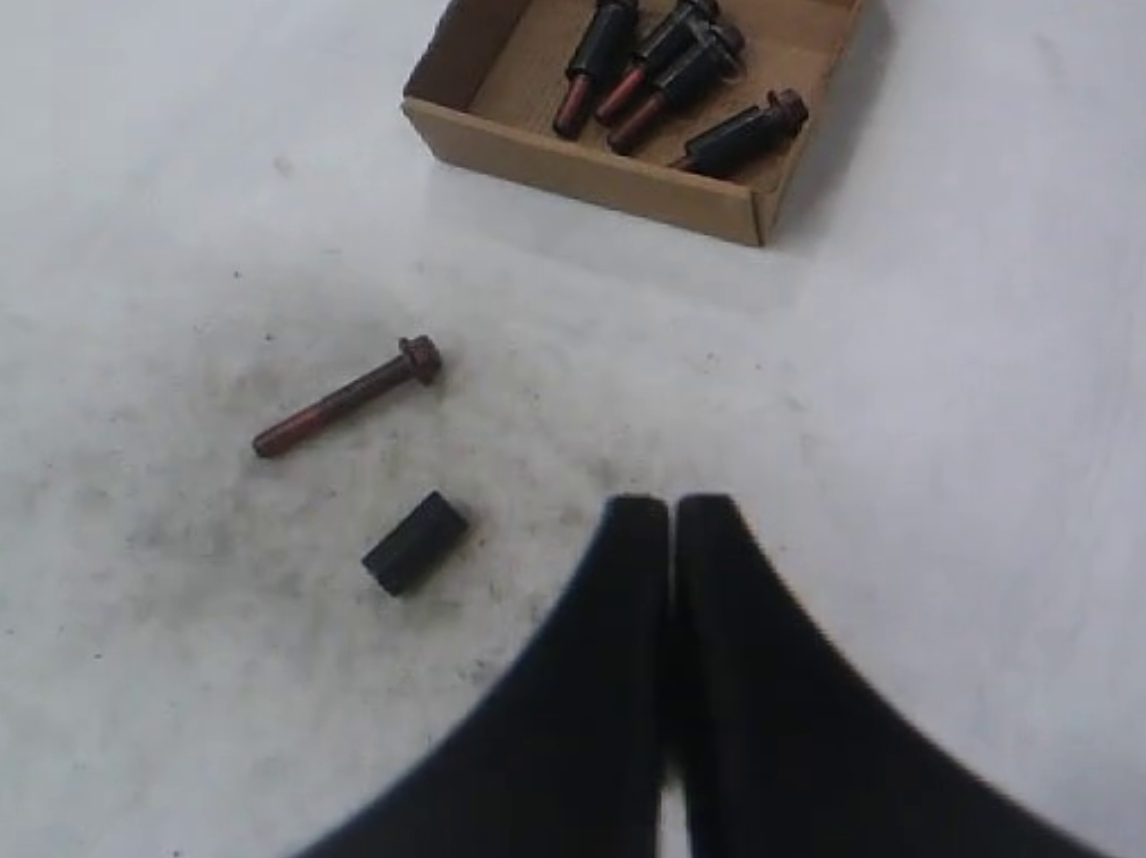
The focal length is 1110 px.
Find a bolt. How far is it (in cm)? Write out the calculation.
Position in the image: (420, 363)
Endpoints: (254, 439), (436, 351)
Size in pixels = √((436 − 254)² + (439 − 351)²) = 202 px
Actual size ≈ 7.4 cm
Depth = focal length × actual size ÷ size in pixels = 1110 × 7.4 ÷ 202 = 40.7 cm
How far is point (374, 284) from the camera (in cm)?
44.9
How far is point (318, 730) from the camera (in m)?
0.365
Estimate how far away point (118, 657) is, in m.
0.386
